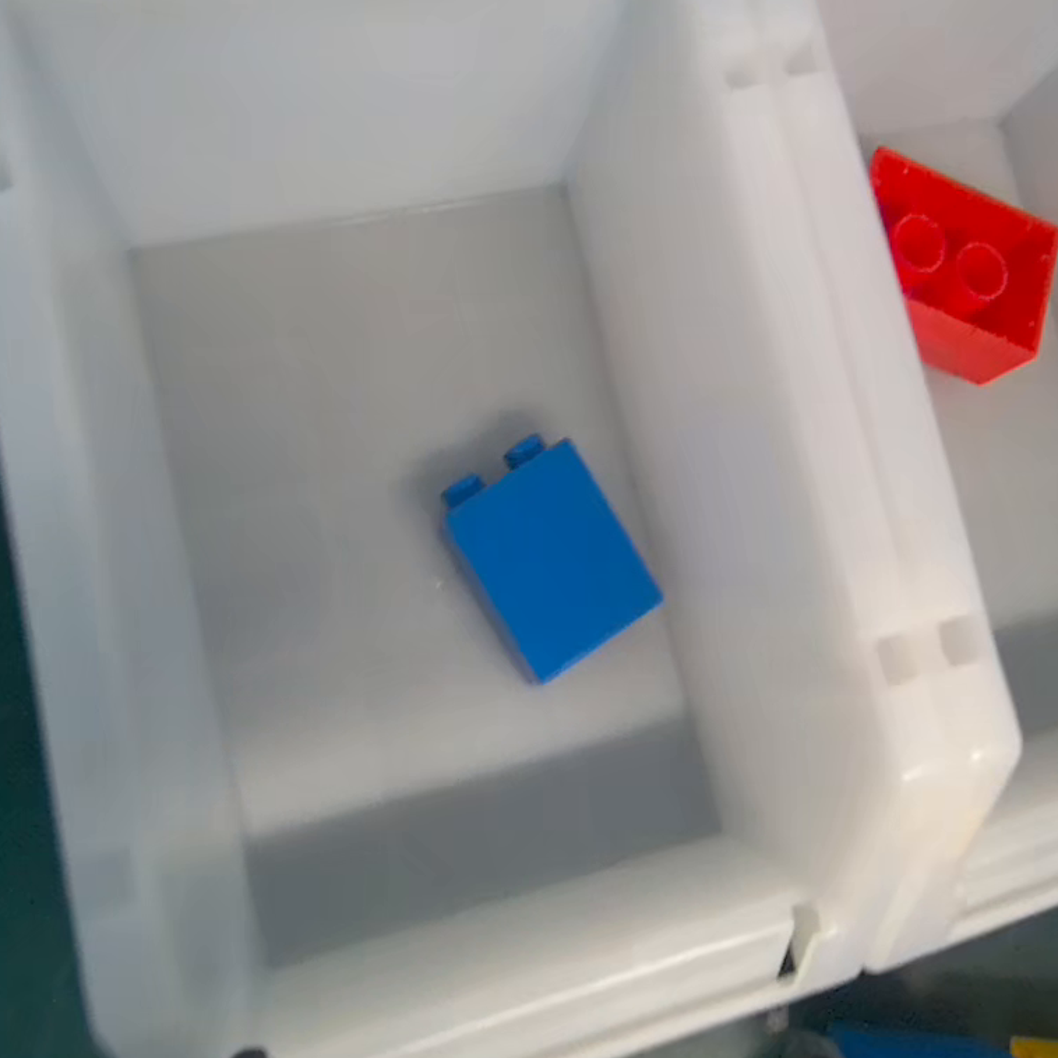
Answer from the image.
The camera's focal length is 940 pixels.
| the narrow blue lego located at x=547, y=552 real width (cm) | 3 |
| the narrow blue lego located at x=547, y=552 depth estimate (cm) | 19 |
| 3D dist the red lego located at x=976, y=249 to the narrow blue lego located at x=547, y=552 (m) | 0.12 |
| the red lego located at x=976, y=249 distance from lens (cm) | 21 |
